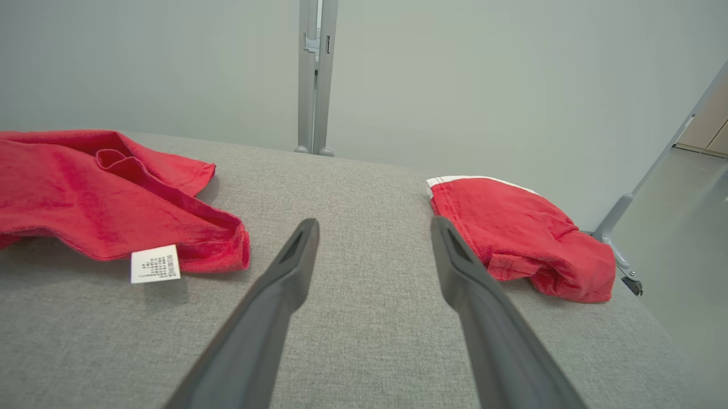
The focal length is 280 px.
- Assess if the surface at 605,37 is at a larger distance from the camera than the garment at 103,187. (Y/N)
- Y
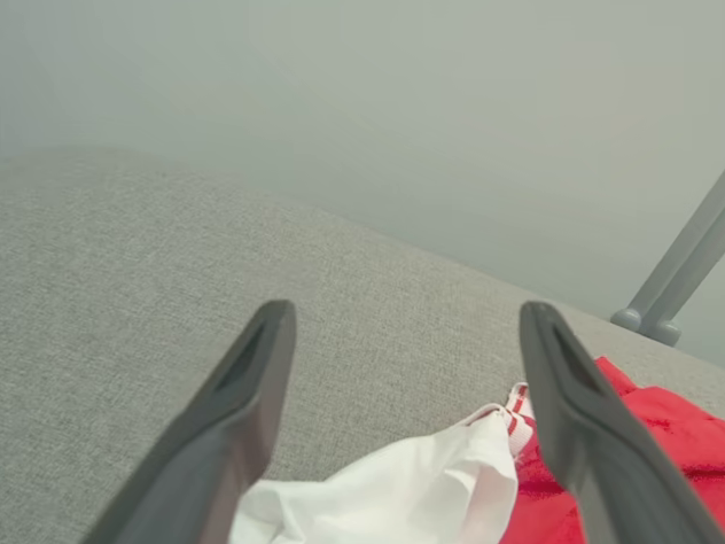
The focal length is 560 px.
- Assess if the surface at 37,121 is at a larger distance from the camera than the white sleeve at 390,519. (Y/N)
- Y
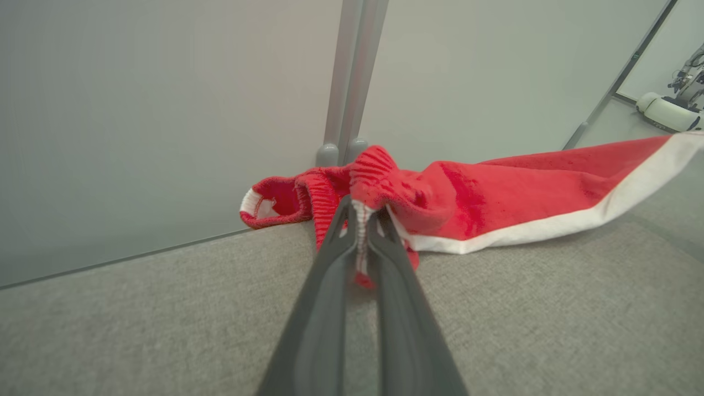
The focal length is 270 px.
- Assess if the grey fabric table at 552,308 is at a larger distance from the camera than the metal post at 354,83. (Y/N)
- N
